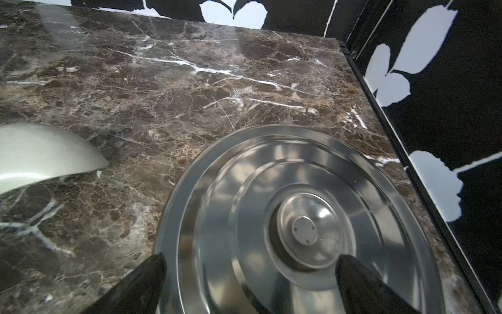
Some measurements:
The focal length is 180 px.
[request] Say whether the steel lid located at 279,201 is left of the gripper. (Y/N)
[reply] N
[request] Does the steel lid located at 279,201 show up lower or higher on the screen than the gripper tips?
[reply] higher
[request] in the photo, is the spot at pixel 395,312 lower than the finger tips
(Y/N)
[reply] Y
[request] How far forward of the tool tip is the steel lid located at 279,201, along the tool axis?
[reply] ~7.5 cm
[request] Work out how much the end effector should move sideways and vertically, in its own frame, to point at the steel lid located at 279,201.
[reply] right 2.9 cm, down 2.1 cm
